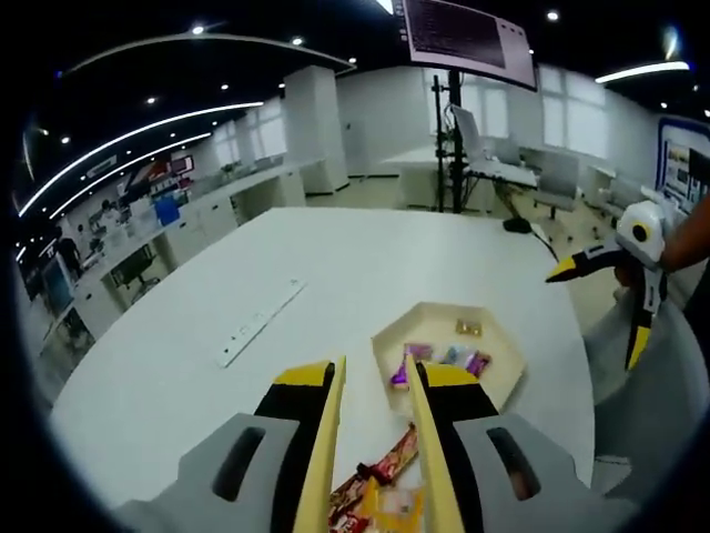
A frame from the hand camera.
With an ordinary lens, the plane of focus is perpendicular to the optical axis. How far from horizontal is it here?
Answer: approximately 58 deg
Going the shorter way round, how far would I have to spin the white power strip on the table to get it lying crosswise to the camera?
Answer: approximately 61 deg
